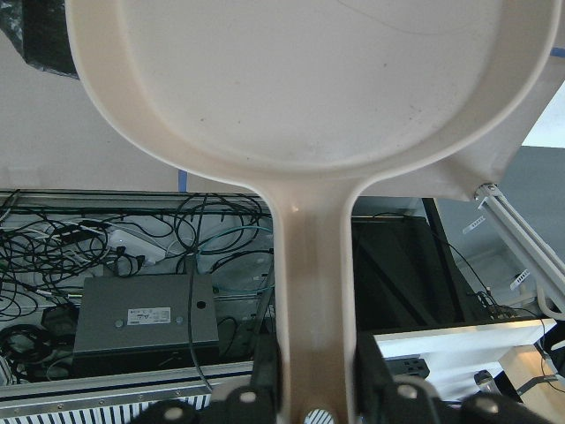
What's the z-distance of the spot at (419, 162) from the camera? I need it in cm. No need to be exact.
Maybe 18 cm.
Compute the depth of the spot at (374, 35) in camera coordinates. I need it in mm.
The depth is 230 mm.
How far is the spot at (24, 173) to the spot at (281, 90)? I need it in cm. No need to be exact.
It's about 45 cm.
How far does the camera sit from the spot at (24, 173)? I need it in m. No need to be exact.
It's about 0.53 m away.
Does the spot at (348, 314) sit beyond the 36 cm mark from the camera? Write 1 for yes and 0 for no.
0
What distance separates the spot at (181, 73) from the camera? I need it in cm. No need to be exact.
Roughly 23 cm.
